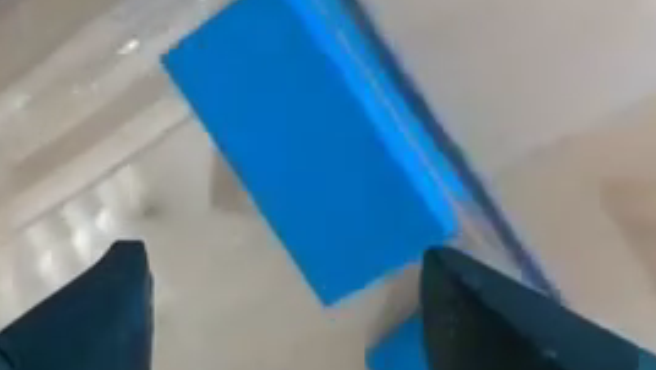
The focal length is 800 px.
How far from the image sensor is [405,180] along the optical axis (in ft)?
0.543

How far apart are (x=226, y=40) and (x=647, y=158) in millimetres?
99

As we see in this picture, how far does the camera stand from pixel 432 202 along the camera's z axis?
0.167 metres

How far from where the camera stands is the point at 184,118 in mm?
201

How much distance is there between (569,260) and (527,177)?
0.022m

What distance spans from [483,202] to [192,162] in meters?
0.072

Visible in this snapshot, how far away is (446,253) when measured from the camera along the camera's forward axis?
10.5 cm

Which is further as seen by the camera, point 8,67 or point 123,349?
point 8,67

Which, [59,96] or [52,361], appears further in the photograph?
[59,96]

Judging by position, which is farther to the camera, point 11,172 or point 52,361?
point 11,172

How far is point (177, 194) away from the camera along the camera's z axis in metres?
0.204

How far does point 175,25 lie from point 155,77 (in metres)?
0.014

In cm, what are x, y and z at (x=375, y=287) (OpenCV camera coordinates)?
(1.1, 2.5, 20.0)

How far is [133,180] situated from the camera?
20.5 centimetres

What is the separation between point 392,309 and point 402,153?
0.052m

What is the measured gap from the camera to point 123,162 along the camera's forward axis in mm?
205

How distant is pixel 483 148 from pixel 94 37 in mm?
102

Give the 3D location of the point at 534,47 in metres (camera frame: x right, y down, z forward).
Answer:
(0.047, -0.032, 0.189)

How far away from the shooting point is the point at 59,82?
0.668ft

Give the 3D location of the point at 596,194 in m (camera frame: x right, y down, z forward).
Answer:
(0.060, 0.002, 0.192)

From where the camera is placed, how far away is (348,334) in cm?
20.4
